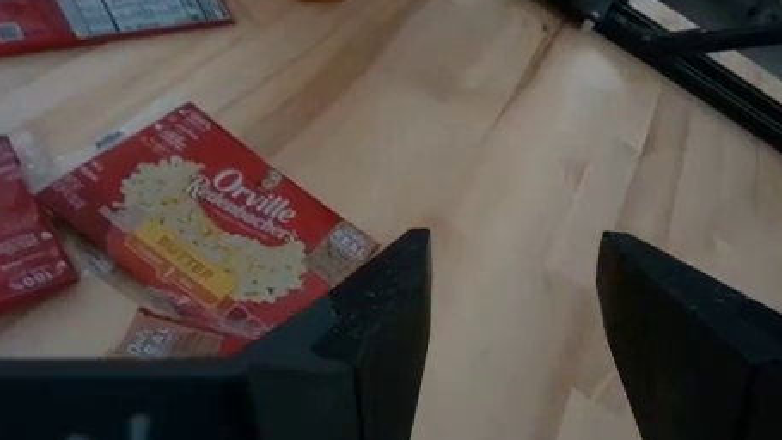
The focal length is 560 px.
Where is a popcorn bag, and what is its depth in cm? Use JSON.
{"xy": [234, 248], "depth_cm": 32.4}
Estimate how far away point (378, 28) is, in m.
0.52
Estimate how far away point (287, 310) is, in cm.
31.2
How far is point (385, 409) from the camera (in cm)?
7.0
